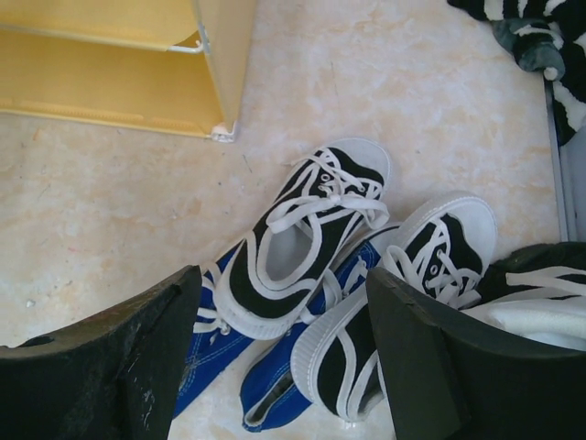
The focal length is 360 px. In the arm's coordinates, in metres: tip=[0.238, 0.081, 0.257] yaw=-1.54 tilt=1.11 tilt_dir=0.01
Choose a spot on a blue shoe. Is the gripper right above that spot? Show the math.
Blue shoe: at (271, 399)
Spot straight below the gripper: (279, 286)
Gap right in the picture: about -0.005 m
Gap up in the picture: about -0.091 m
Picture right, in the arm's axes = (cos(yaw), sin(yaw)) = (cos(-1.54), sin(-1.54)) = (0.031, -1.000)
Picture up, in the arm's axes = (-sin(yaw), cos(yaw)) = (1.000, 0.031)
Move = gap right * picture right + gap up * picture up = -0.005 * (0.031, -1.000) + (-0.091) * (1.000, 0.031) = (-0.091, 0.002) m
Target = tip + move = (0.238, 0.081) + (-0.091, 0.002) = (0.147, 0.083) m
Distance to move = sqrt((-0.091)^2 + 0.002^2) = 0.091 m
Lined up (within 0.02 m)? 0.091 >= 0.02, so no
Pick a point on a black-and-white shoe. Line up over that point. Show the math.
Black-and-white shoe: at (330, 194)
Spot straight below the gripper: (279, 286)
Gap right in the picture: about 0.044 m
Gap up in the picture: about 0.083 m
Picture right, in the arm's axes = (cos(yaw), sin(yaw)) = (cos(-1.54), sin(-1.54)) = (0.031, -1.000)
Picture up, in the arm's axes = (-sin(yaw), cos(yaw)) = (1.000, 0.031)
Move = gap right * picture right + gap up * picture up = 0.044 * (0.031, -1.000) + 0.083 * (1.000, 0.031) = (0.084, -0.041) m
Target = tip + move = (0.238, 0.081) + (0.084, -0.041) = (0.322, 0.040) m
Distance to move = sqrt(0.084^2 + (-0.041)^2) = 0.093 m
Lined up before the move (within 0.02 m)? 0.093 >= 0.02, so no
